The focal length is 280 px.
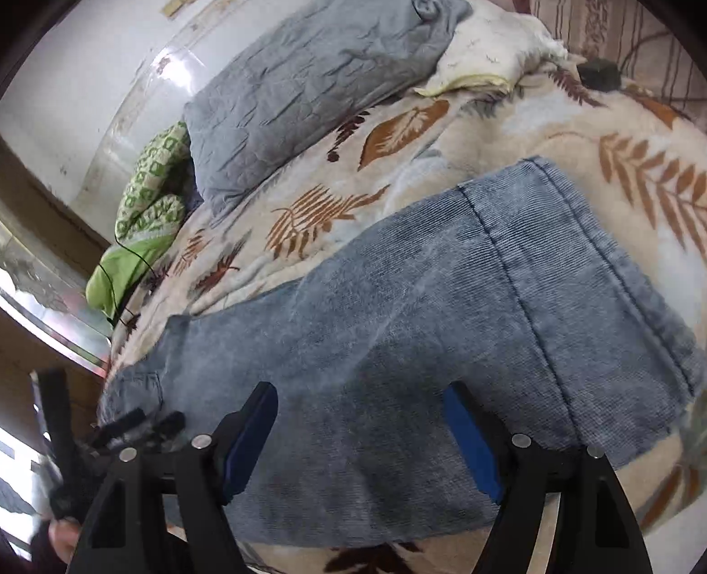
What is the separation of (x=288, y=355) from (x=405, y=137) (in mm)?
291

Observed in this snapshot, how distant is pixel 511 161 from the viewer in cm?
18.5

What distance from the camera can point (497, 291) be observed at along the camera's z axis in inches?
4.63

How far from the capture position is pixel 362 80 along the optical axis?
366 millimetres

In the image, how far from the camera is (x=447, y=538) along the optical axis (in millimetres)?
80

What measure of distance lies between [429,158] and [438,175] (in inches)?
0.88

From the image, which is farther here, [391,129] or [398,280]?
[391,129]

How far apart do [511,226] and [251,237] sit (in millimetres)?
331

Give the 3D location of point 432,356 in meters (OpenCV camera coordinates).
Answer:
(0.036, 0.031, 0.119)

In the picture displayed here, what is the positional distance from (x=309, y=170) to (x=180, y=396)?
35.2 centimetres

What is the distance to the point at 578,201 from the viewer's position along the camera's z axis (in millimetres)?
109

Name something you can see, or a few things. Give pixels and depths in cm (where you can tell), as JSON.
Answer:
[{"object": "hem", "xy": [625, 280]}, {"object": "cream pillow", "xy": [483, 49]}, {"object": "grey quilted pillow", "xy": [308, 77], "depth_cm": 36.8}, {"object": "pants", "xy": [444, 316], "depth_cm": 12.6}]

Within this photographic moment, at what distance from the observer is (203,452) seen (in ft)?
0.202

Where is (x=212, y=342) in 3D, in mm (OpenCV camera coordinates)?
(-138, 51, 243)

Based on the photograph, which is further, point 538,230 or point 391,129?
point 391,129

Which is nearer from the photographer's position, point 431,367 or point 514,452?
point 514,452

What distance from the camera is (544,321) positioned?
0.327 feet

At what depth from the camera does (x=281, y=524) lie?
99 mm
